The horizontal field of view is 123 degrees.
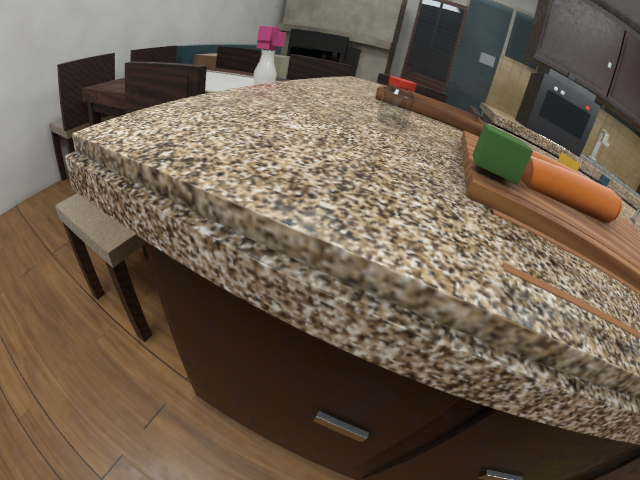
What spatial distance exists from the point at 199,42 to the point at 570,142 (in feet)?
12.174

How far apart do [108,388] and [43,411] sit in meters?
0.321

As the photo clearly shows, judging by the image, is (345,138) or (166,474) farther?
(166,474)

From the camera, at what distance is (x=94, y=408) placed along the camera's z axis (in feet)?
2.407

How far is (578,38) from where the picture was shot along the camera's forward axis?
1597mm

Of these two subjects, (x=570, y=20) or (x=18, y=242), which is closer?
(x=18, y=242)

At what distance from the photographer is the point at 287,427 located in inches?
24.06

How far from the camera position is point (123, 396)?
0.814m

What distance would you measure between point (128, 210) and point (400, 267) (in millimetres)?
297

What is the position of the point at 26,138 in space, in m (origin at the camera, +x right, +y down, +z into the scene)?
(-2.153, -0.744, 1.320)

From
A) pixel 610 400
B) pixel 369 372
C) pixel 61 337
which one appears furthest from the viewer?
pixel 61 337

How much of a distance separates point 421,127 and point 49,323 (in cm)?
162.1

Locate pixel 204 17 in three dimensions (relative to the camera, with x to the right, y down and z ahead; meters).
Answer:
(-1.213, -2.337, 2.341)

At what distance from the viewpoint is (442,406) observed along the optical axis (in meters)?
0.335

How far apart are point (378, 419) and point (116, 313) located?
3.924 ft

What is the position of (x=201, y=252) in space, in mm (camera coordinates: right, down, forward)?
(-112, 12, 265)

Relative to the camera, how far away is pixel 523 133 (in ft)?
6.234

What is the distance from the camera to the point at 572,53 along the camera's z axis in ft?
5.631

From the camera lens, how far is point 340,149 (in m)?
0.389

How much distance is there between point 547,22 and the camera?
66.35 inches

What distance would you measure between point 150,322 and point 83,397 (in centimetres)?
44.8

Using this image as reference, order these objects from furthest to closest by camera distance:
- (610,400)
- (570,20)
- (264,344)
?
(570,20) → (264,344) → (610,400)

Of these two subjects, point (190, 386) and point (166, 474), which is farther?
point (190, 386)
